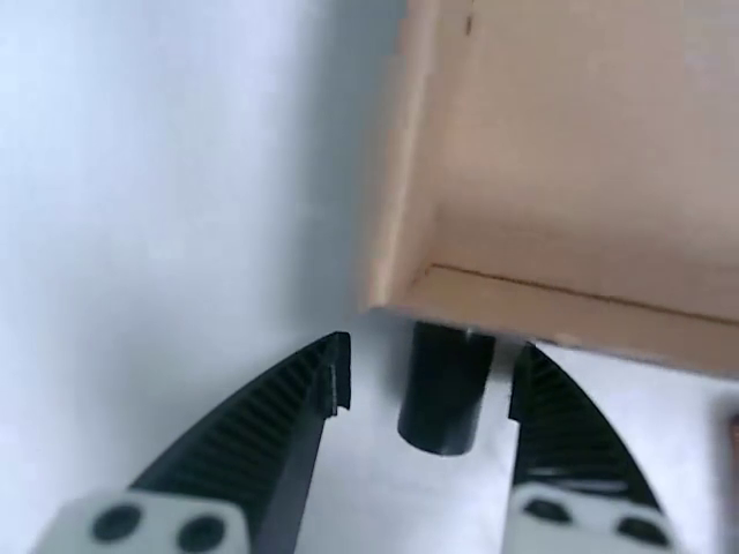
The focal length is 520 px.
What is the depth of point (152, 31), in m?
0.13
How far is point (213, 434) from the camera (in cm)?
9.6
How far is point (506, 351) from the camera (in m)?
0.12
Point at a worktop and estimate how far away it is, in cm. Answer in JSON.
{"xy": [151, 174], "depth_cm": 13.4}
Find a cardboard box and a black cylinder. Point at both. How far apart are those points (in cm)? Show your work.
Cardboard box: pixel (565, 150), depth: about 11.3 cm
Black cylinder: pixel (445, 394), depth: about 11.2 cm
Difference in the image plane: about 5.8 cm
Depth difference = 11.3 - 11.2 = 0.1 cm
Total distance = sqrt(difference in the image plane^2 + depth difference^2) = sqrt(5.8^2 + 0.1^2) = 5.8 cm
